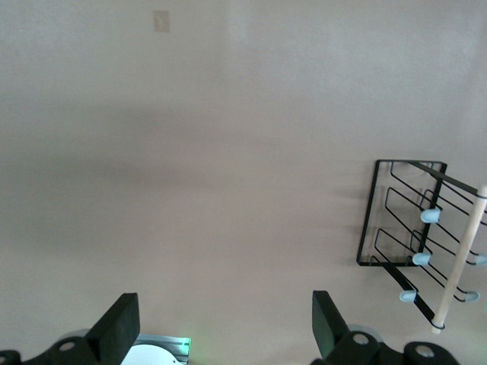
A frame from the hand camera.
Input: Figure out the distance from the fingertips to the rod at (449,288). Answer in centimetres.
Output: About 42.5 cm.
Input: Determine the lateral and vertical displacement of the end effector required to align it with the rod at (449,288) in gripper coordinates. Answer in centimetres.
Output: Right: 31.3 cm, then down: 11.5 cm.
